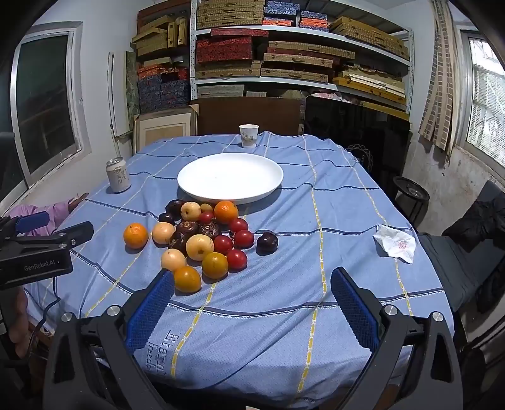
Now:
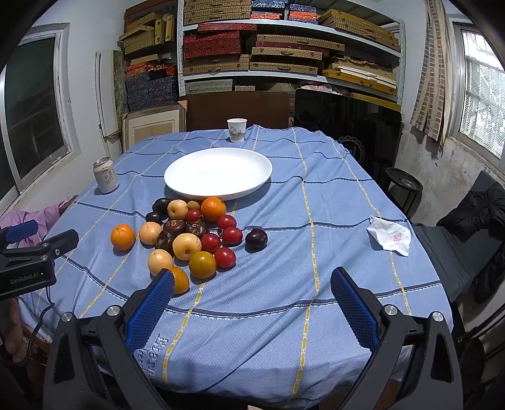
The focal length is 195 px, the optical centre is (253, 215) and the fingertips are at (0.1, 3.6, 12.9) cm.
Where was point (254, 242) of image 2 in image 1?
[265, 245]
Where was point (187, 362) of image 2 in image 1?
[196, 358]
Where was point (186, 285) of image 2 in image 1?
[198, 284]
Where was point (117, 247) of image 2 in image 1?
[129, 245]
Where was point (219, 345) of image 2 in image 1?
[229, 342]
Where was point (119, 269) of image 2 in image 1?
[131, 266]
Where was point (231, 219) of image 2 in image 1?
[243, 223]
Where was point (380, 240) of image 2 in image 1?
[386, 247]
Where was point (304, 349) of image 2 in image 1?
[310, 349]
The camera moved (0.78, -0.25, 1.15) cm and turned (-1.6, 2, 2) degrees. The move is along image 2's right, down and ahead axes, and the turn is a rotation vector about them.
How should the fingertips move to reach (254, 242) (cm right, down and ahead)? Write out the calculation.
Same point in image 1: (265, 245)
Lens distortion: small
Corrected for the turn = (265, 245) rotated by (1.6, -2, -2) degrees = (259, 239)
Parallax in x = 259 - 254 = 5 px, too small to triangulate
Depth: about 28.8 cm
Right of the camera = (x - centre x) * depth / focal length = (254 - 253) * 28.8 / 195 = 0.1 cm
Down from the camera = (y - centre y) * depth / focal length = (242 - 215) * 28.8 / 195 = 4.0 cm
From the fingertips = (right, down, depth) - fingertips = (0.1, 4.0, 28.8) - (0.1, 3.6, 12.9) = (0.0, 0.4, 15.9) cm
Would the fingertips close on that exact spot? no
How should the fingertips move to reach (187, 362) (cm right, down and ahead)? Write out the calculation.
Same point in image 1: (196, 358)
Lens distortion: too large to triangulate
Depth: about 15.2 cm
Right of the camera: about -7.0 cm
Down from the camera: about 15.5 cm
From the fingertips = (right, down, depth) - fingertips = (-7.0, 15.5, 15.2) - (0.1, 3.6, 12.9) = (-7.1, 11.9, 2.3) cm
Would the fingertips close on that exact spot? no
